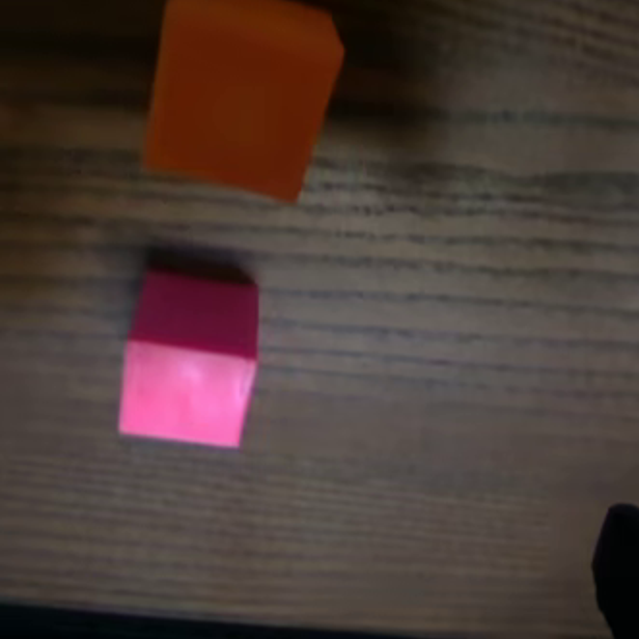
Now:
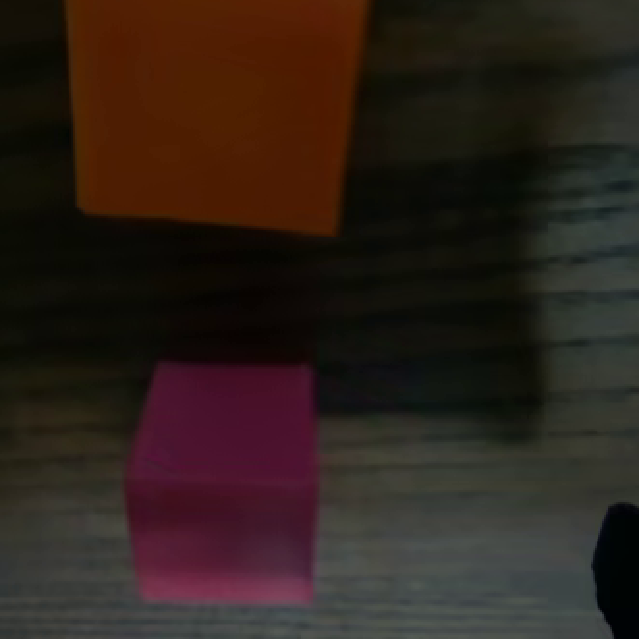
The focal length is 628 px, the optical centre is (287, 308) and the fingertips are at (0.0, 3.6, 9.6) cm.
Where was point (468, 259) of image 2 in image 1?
[378, 229]
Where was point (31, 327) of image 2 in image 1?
[57, 231]
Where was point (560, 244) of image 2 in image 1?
[441, 228]
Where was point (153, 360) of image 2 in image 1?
[142, 267]
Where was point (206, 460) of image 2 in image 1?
[183, 340]
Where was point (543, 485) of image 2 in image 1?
[407, 397]
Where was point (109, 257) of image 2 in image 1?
[127, 189]
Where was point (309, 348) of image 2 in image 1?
[257, 273]
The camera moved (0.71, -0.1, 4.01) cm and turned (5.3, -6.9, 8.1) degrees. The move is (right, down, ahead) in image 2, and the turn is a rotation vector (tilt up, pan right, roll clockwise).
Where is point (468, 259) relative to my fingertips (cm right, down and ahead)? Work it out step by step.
Same point in image 1: (378, 229)
Lens distortion: small
With the camera's turn undone = (378, 229) rotated by (-5.3, 6.9, -8.1) degrees = (447, 269)
Parallax in x = 447 − 468 = -21 px
Pixels from centre = 447 − 287 = 160 px
Depth = (focal length × move right − pixels from centre × move ahead) / parallax = (628 × 0.71 − 160 × 4.01) / (-21) = (445.88 − 641.6) / (-21) = -195.72 / (-21) = 9.3 cm
Right of the camera = (x − centre x) × depth / focal length = (468 − 287) × 9.3 / 628 = 2.7 cm
Down from the camera = (y − centre y) × depth / focal length = (259 − 308) × 9.3 / 628 = -0.7 cm
From the fingertips = (right, down, depth) − fingertips = (2.7, -0.7, 9.3) − (0.0, 3.6, 9.6) = (2.7, -4.3, -0.3) cm
Would closing now pinch that exact spot? no
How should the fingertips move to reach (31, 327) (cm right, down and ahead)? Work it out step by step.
Same point in image 1: (57, 231)
Lens distortion: small
With the camera's turn undone = (57, 231) rotated by (-5.3, 6.9, -8.1) degrees = (136, 318)
Parallax in x = 136 − 31 = 105 px
Pixels from centre = 136 − 287 = -151 px
Depth = (focal length × move right − pixels from centre × move ahead) / parallax = (628 × 0.71 − (-151) × 4.01) / 105 = (445.88 − (-605.51)) / 105 = 1051.39 / 105 = 10.0 cm
Right of the camera = (x − centre x) × depth / focal length = (31 − 287) × 10.0 / 628 = -4.1 cm
Down from the camera = (y − centre y) × depth / focal length = (327 − 308) × 10.0 / 628 = 0.3 cm
From the fingertips = (right, down, depth) − fingertips = (-4.1, 0.3, 10.0) − (0.0, 3.6, 9.6) = (-4.1, -3.3, 0.4) cm
Would closing now pinch that exact spot? no
